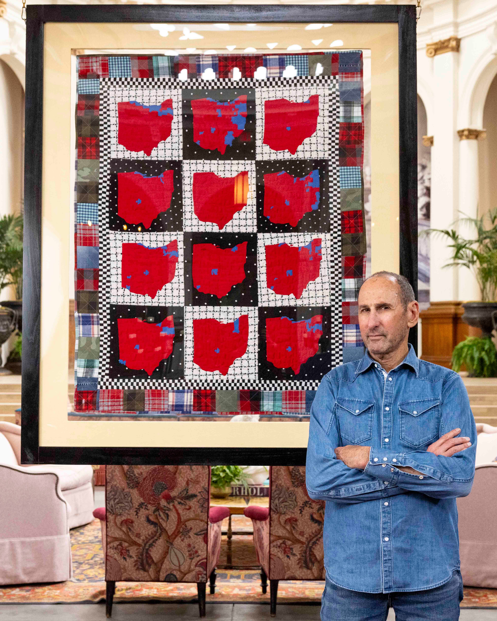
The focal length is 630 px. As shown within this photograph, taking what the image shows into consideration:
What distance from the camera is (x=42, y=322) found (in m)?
2.26

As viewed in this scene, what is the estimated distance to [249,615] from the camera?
335 cm

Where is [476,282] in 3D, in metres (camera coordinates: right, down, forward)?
(3.55, -0.44, 9.79)

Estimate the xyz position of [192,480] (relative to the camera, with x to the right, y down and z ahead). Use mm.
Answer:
(-290, 880, 3264)

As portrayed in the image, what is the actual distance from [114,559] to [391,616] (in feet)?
4.90

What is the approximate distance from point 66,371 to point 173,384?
39 centimetres

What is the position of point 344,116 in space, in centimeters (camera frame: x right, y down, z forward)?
(35, -71, 230)

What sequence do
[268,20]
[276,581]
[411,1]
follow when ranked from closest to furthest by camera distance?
[268,20] → [276,581] → [411,1]

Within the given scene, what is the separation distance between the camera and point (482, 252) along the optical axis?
363 inches

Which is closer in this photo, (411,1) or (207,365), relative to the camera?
(207,365)

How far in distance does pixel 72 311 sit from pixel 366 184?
1681mm

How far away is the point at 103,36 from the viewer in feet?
7.49

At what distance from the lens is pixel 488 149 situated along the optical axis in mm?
10742

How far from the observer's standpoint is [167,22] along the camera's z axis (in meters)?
2.26

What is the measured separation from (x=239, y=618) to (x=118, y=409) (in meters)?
1.69

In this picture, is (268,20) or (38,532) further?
(38,532)

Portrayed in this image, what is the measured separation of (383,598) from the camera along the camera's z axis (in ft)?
5.34

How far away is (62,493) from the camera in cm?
479

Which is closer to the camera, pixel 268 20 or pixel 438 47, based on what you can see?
pixel 268 20

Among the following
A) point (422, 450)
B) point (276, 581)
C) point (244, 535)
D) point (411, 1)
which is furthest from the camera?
point (411, 1)

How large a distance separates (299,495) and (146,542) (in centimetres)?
84

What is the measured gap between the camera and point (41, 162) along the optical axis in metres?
2.27

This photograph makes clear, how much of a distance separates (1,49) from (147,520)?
7.81 m
